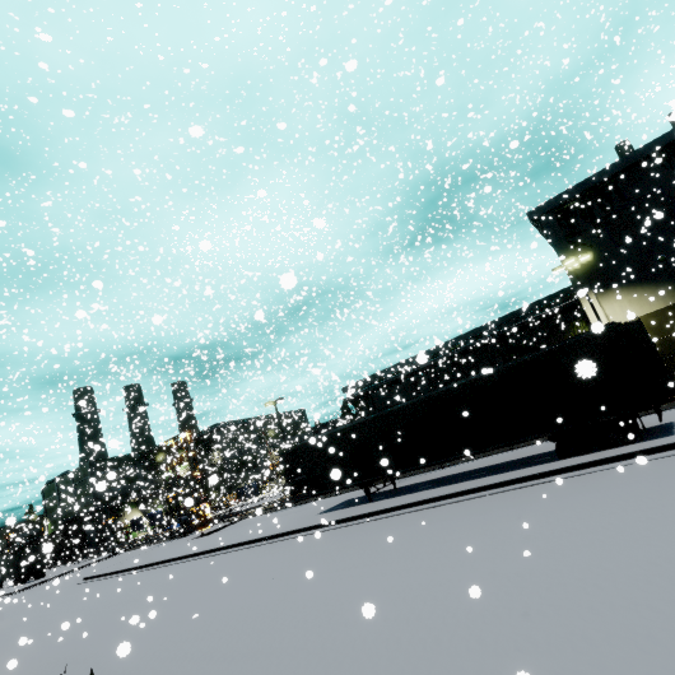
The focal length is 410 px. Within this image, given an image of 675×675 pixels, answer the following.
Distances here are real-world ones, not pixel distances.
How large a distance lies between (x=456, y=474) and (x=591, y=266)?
2169 cm

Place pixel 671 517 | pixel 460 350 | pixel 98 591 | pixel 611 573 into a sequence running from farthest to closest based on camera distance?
pixel 460 350
pixel 98 591
pixel 671 517
pixel 611 573

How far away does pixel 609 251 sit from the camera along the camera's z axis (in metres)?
29.9

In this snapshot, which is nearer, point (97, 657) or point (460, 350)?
point (97, 657)

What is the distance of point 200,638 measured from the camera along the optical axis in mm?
8742

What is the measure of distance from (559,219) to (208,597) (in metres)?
33.7

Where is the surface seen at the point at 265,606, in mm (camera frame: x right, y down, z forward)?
(-1675, 6324, 9440)

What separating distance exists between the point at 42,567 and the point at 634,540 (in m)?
63.5

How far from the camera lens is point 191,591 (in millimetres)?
13723

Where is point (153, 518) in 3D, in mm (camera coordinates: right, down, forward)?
(-26635, 26474, 58979)

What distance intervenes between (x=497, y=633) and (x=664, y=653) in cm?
187

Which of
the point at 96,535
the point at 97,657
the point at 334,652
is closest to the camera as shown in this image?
the point at 334,652

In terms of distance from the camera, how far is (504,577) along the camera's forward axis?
672 centimetres

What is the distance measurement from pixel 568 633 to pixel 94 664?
10.5m

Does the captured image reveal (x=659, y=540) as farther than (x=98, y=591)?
No

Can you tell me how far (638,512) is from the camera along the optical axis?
24.9 ft

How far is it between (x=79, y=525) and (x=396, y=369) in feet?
197

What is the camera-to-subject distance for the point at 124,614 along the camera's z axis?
13678mm

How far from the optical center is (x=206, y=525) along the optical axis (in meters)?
35.9

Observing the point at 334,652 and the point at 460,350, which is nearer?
the point at 334,652

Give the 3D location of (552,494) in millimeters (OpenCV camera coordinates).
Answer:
(5772, 4252, 10793)

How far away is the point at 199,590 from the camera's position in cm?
1353

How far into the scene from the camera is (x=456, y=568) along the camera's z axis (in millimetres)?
7810
